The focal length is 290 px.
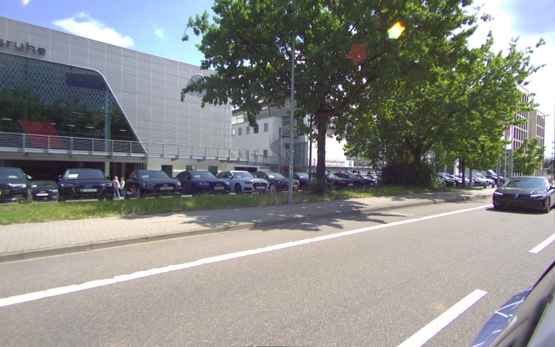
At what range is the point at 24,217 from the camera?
7059mm

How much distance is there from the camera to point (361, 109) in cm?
1447

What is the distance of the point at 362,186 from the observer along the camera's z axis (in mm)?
18646

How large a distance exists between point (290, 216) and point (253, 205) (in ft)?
7.16

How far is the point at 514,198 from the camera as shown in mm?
11989

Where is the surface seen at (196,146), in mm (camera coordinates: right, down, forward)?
(-8102, -2354, 29934)

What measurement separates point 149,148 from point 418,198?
22903mm

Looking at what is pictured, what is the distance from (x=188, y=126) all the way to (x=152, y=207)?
2162 centimetres

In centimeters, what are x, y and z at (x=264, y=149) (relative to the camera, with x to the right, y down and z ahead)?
(-137, -307, 4358)

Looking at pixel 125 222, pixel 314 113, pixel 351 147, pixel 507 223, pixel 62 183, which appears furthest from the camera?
pixel 351 147

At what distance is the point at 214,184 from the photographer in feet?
45.5

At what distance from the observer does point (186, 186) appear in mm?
14662

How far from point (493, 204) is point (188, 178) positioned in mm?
15360

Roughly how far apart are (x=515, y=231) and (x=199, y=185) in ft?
38.2

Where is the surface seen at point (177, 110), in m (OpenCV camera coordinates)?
(-9.56, -5.71, 28.57)

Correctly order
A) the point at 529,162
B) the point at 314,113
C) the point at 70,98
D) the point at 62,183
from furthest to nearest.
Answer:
the point at 70,98
the point at 529,162
the point at 314,113
the point at 62,183

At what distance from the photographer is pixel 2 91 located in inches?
2704

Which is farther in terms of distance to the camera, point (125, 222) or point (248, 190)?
point (248, 190)

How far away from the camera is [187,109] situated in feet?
95.6

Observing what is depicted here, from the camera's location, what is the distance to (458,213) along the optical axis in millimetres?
10782

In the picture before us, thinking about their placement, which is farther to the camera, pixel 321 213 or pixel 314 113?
pixel 314 113

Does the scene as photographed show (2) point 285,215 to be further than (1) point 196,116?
No

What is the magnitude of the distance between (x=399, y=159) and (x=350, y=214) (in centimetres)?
1678
